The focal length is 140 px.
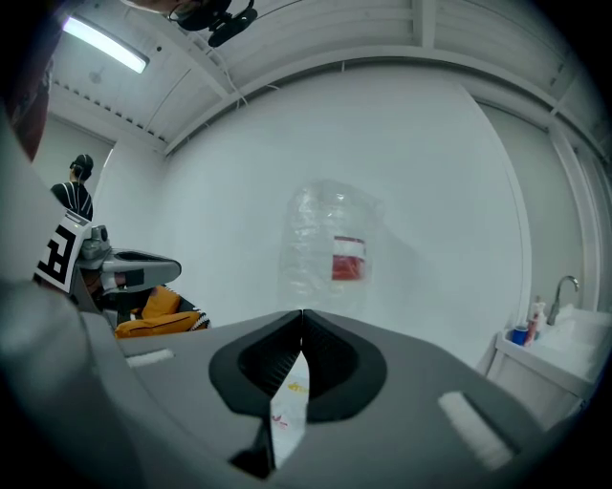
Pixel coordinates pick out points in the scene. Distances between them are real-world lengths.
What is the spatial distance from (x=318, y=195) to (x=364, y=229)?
156 millimetres

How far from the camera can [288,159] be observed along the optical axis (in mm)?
812

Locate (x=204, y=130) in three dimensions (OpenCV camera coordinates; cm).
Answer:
(-144.8, -160.0, 156.8)

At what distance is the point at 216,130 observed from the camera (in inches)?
53.82

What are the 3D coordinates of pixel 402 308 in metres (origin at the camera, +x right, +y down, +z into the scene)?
(0.395, 0.275, 0.476)

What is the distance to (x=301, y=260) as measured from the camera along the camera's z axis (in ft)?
1.138

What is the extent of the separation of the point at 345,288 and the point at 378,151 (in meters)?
0.695

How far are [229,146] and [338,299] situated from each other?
1488mm

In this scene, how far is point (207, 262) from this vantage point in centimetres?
92.2

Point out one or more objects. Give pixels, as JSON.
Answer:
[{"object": "tap", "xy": [554, 311]}]

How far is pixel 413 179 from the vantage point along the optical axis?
536 mm

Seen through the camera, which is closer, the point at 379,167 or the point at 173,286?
the point at 379,167

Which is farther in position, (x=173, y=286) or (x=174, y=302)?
(x=173, y=286)

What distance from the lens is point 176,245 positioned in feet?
3.852

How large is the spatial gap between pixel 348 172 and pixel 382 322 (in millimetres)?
694

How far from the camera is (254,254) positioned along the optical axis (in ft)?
2.532

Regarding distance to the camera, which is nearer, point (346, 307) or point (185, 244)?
point (346, 307)

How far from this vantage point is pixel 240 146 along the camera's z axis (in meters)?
1.047
